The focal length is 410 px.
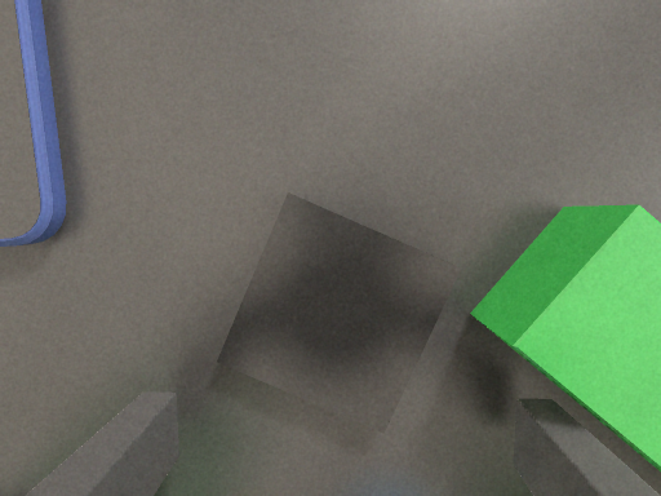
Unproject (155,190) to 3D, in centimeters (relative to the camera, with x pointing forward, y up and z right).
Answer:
(10.9, 1.5, -4.6)

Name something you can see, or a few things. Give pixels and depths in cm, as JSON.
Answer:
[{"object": "tile", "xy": [337, 313], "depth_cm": 10.3}]

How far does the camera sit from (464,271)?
4.28 inches

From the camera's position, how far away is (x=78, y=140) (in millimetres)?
108

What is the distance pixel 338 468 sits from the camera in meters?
0.114

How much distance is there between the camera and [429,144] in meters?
0.106

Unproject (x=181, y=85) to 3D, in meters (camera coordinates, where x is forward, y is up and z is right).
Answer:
(0.106, 0.041, -0.038)

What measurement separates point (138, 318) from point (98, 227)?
0.086 feet

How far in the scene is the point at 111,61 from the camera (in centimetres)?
10.6

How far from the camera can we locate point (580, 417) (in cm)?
11.2

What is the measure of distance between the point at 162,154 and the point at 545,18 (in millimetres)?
103

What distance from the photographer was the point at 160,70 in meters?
0.106

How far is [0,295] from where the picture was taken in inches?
4.40

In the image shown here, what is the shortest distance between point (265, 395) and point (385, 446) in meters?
0.036

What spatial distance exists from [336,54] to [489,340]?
3.31 inches
